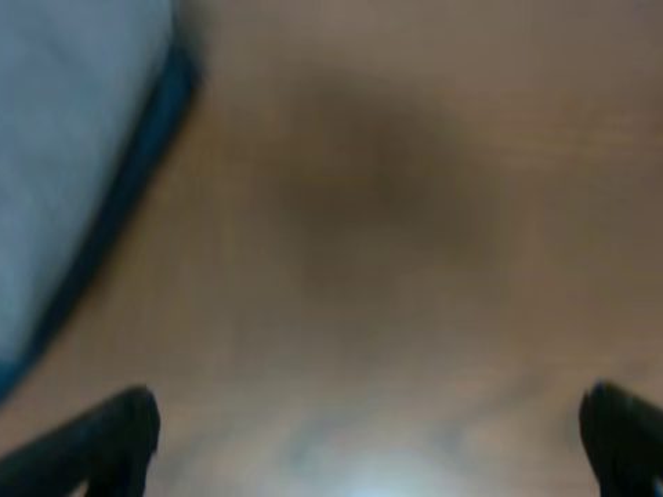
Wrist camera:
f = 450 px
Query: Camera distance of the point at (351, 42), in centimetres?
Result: Roughly 44.4 centimetres.
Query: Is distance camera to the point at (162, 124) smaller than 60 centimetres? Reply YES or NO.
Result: YES
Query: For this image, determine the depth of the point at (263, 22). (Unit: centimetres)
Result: About 45.3 centimetres.
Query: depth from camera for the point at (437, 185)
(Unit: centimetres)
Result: About 39.4 centimetres from the camera.
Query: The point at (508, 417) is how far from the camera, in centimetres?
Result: Roughly 33.3 centimetres from the viewpoint.
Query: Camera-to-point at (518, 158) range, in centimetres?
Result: Depth: 40.1 centimetres.
